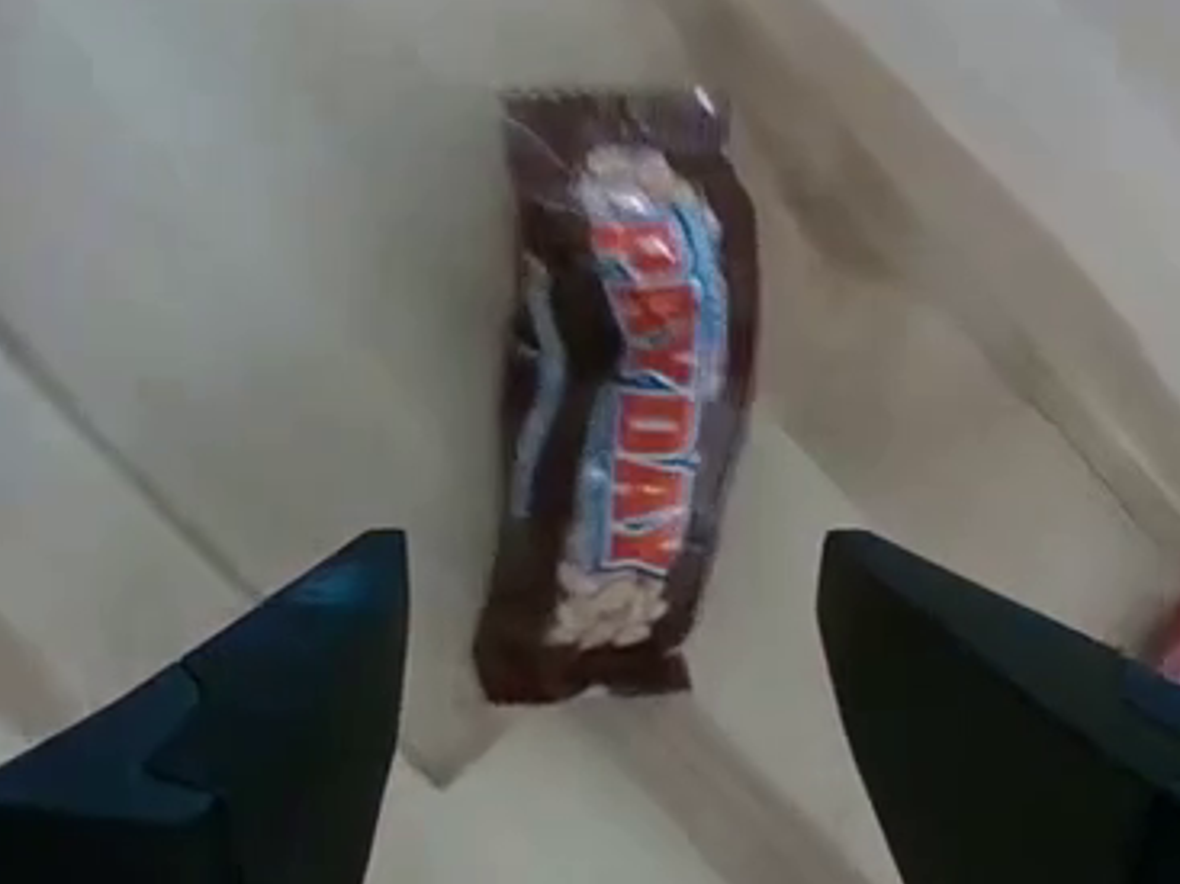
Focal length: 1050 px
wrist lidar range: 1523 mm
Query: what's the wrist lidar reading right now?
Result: 1523 mm
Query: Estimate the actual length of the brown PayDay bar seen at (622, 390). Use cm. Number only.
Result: 9.3
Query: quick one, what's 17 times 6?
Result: 102
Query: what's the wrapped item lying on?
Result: a pale surface with tan bands
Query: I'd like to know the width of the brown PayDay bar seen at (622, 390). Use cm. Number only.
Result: 3.8
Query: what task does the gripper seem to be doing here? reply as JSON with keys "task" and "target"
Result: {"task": "reaching to pick up", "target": "PayDay bar"}
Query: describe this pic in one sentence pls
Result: A PayDay bar in a brown wrapper lies on a pale surface with tan bands, with two dark gripper fingers visible at the bottom corners.
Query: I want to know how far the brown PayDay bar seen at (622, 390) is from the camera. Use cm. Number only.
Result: 15.3
